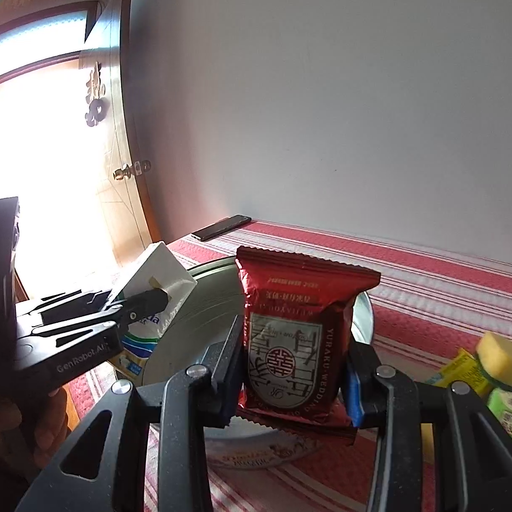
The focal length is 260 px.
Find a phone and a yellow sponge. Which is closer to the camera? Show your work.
Phone: at (233, 222), depth ≈ 68.5 cm
Yellow sponge: at (501, 357), depth ≈ 14.2 cm
Compare the depths: 14.2 < 68.5
Closer to the camera: yellow sponge
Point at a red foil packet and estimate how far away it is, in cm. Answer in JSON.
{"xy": [298, 307], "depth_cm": 9.1}
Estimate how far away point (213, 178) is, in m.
0.706
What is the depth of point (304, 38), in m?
0.364
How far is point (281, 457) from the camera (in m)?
0.137
